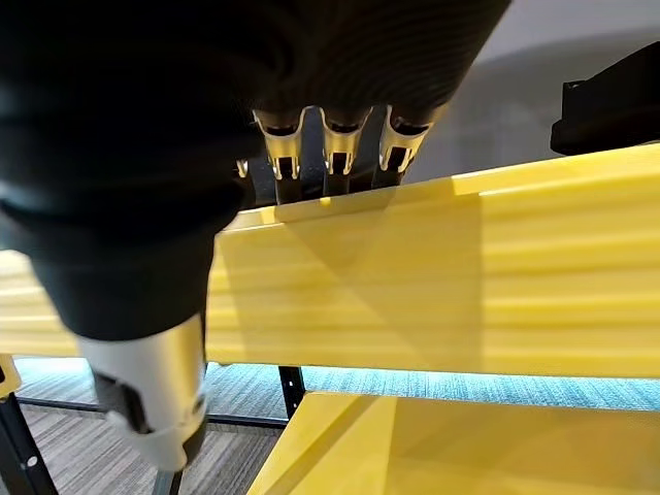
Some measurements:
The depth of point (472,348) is 10 centimetres.
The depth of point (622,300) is 8 centimetres.
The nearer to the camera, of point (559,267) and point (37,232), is point (37,232).
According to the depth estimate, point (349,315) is 11 centimetres from the camera.
